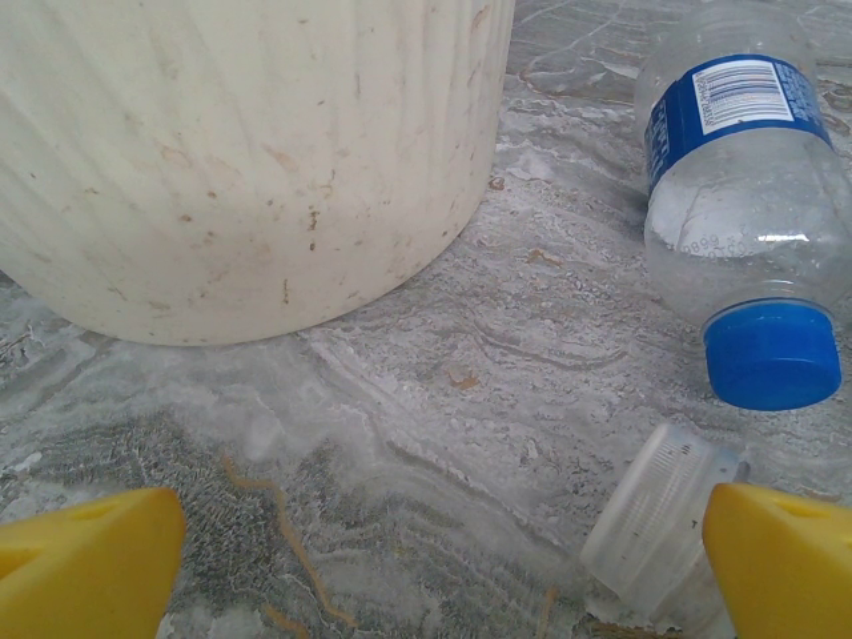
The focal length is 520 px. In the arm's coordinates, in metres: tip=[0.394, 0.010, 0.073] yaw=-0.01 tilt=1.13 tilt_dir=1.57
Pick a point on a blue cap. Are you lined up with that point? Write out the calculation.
Blue cap: pixel (772, 357)
Where the gripper would land if lowered straight down: (445, 588)
Error right in the image ~ 0.085 m
Error up in the image ~ 0.045 m
Image right, in the arm's axes = (cos(yaw), sin(yaw)) = (cos(-0.01), sin(-0.01)) = (1.000, -0.010)
Image up, in the arm's axes = (-sin(yaw), cos(yaw)) = (0.010, 1.000)
Move = error right * image right + error up * image up = 0.085 * (1.000, -0.010) + 0.045 * (0.010, 1.000) = (0.085, 0.044) m
New position = tip + move = (0.394, 0.010) + (0.085, 0.044) = (0.479, 0.054) m
Length of the move = sqrt(0.085**2 + 0.044**2) = 0.096 m
Lined up (within 0.02 m)? 0.096 >= 0.02, so no
